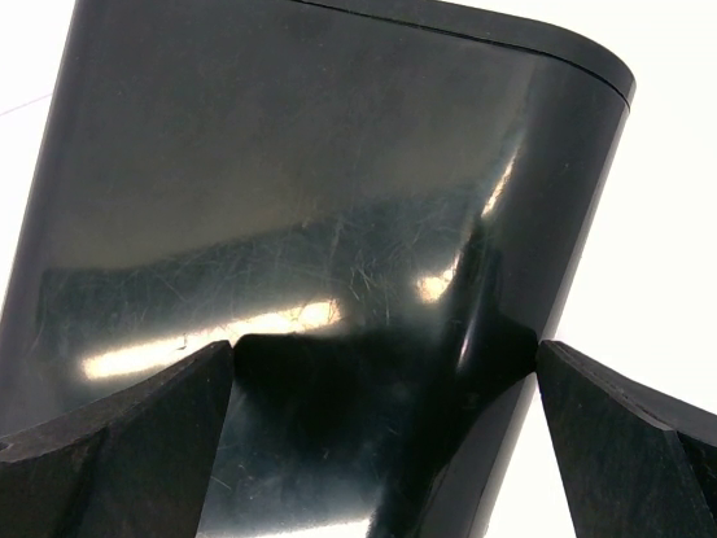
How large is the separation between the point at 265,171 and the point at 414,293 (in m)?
0.057

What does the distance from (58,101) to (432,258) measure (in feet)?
0.441

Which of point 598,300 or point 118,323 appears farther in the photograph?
point 598,300

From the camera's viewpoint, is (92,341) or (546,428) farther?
(546,428)

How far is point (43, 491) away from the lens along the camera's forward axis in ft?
0.230

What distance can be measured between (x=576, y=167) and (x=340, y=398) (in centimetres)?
9.1

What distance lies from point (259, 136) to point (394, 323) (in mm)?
68

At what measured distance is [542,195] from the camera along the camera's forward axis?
0.133m

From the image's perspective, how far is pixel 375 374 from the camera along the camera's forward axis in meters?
0.141

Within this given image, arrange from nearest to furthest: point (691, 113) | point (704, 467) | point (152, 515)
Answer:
point (704, 467) → point (152, 515) → point (691, 113)

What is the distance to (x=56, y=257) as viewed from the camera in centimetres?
17.1

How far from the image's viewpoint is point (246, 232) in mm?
154

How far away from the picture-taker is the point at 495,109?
13.3 centimetres

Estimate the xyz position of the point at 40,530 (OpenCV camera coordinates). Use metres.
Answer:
(-0.042, 0.035, 0.070)

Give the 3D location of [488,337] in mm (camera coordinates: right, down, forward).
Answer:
(35, 18, 135)

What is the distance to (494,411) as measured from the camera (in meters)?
0.141

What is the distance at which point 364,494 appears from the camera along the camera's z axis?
5.54 inches

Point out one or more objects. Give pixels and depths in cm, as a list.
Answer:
- black box (318, 156): 14.8 cm
